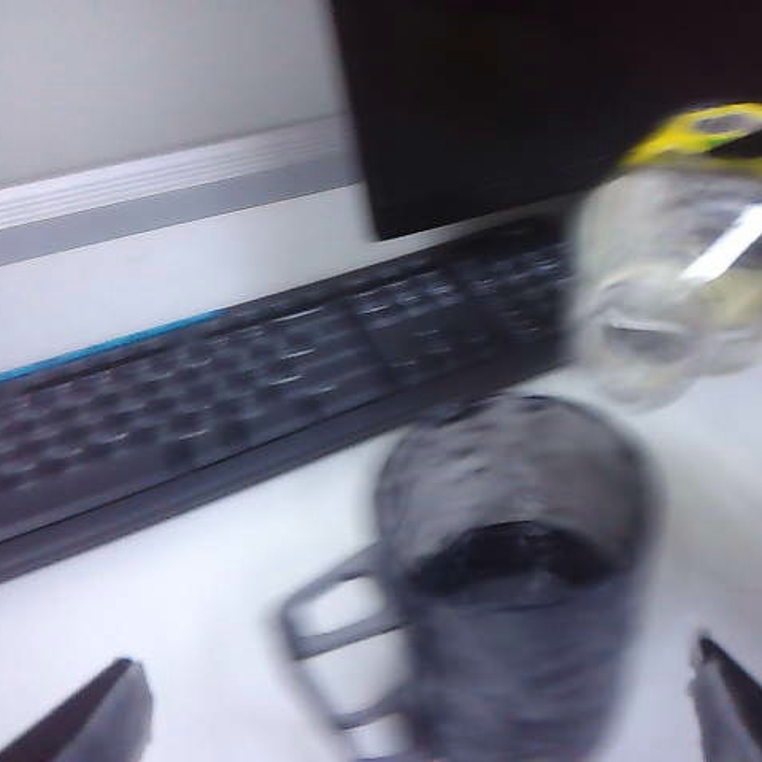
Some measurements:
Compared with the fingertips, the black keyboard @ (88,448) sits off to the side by 172 mm left.
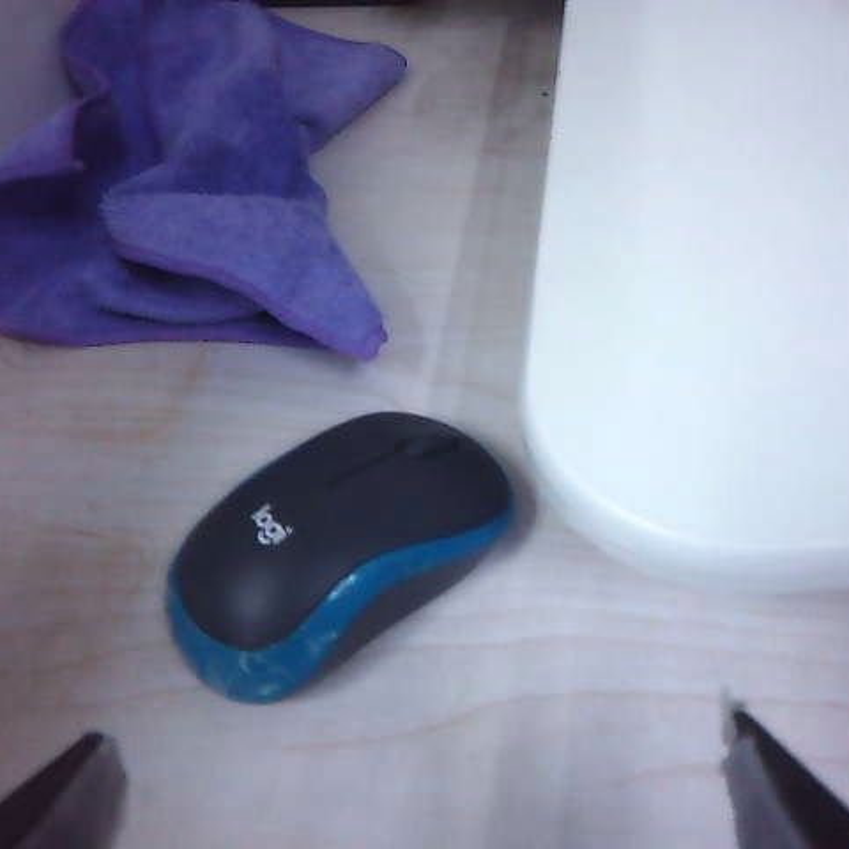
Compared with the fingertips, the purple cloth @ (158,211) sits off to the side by 109 mm left.
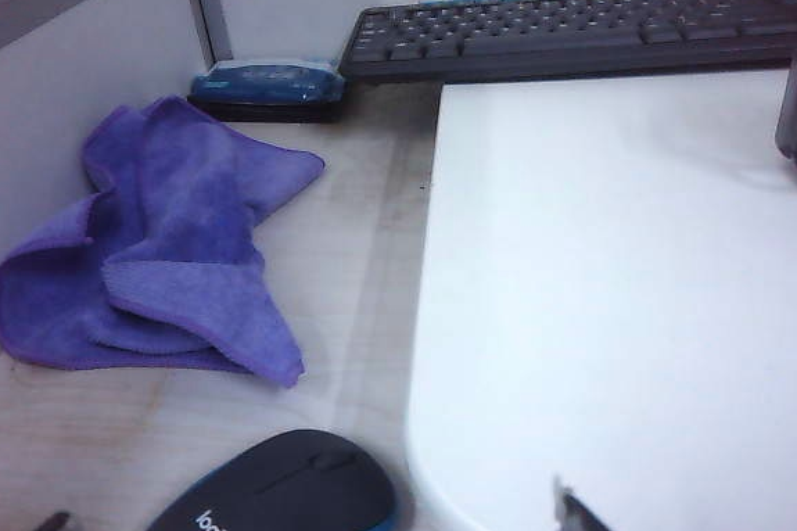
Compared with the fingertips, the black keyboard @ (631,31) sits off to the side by 171 mm right.
